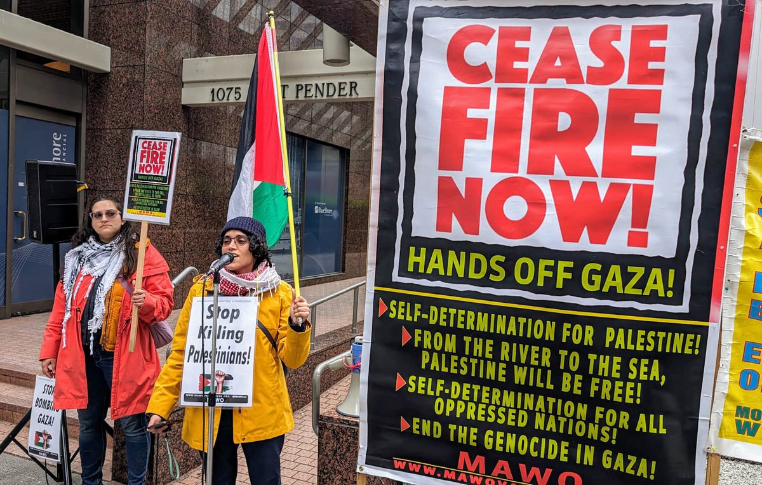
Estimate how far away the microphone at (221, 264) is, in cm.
250.6
